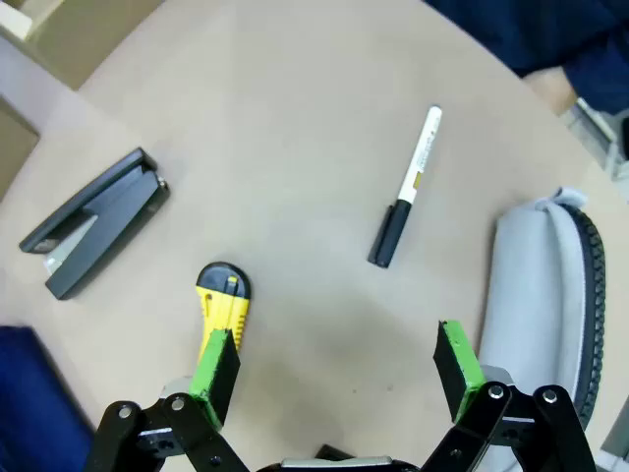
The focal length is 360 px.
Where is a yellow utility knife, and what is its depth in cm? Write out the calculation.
Pixel: (223, 287)
Endpoints: (202, 311), (247, 310)
Size in pixels = √((247 − 202)² + (311 − 310)²) = 45 px
Physical size ≈ 3.0 cm
Depth = focal length × physical size / size in pixels = 360 × 3.0 / 45 = 24.0 cm
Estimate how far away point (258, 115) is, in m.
0.256
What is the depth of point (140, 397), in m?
0.225
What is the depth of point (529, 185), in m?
0.280
